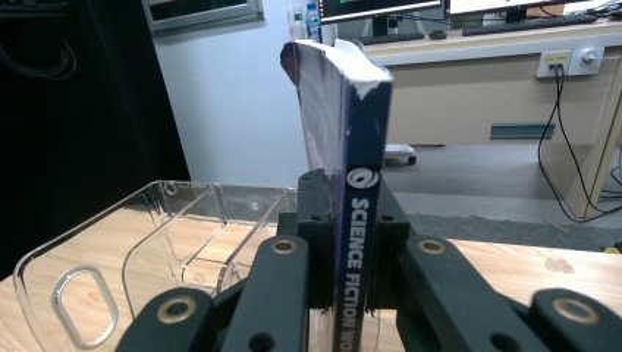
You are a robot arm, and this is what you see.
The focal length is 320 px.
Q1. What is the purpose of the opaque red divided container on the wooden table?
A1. The container is clear, not opaque red.

Q2. Which lies at the greater depth: the rack at (147, 242) or the book at (364, 147)?
A2. rack

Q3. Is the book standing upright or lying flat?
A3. Standing upright.

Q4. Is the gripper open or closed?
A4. The gripper is closed around a book.

Q5. i need the depth for the surface at (100, 35)
Use feet. A rough figure will do. Number only.
A5. 4

Q6. What's the camera depth reading for the surface at (578, 167)? Use feet. A rough figure will do. Number only.
A6. 4

Q7. Camera-to-surface at (533, 231) range? Use feet. A rough figure will do. Number only.
A7. 4

